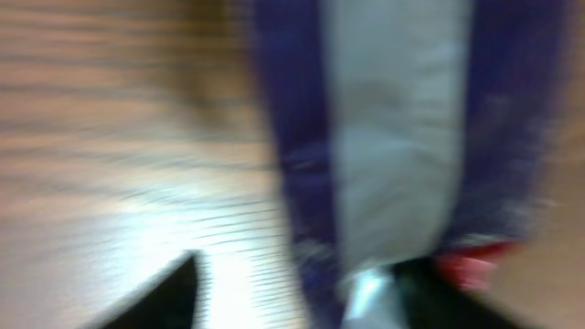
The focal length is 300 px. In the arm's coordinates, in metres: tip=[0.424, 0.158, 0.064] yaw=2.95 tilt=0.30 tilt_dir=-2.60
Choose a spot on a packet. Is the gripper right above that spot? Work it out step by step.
Packet: at (393, 137)
Where the gripper would land: (260, 195)
Offset right in the picture ~ 0.075 m
Offset up in the picture ~ 0.032 m
Picture right, in the arm's axes = (cos(yaw), sin(yaw)) = (cos(2.95), sin(2.95)) = (-0.982, 0.190)
Picture up, in the arm's axes = (-sin(yaw), cos(yaw)) = (-0.190, -0.982)
Move = offset right * picture right + offset up * picture up = 0.075 * (-0.982, 0.190) + 0.032 * (-0.190, -0.982) = (-0.080, -0.017) m
Target = tip + move = (0.424, 0.158) + (-0.080, -0.017) = (0.344, 0.141) m
Distance to move = sqrt((-0.080)**2 + (-0.017)**2) = 0.082 m
Lined up (within 0.02 m)? 0.082 >= 0.02, so no
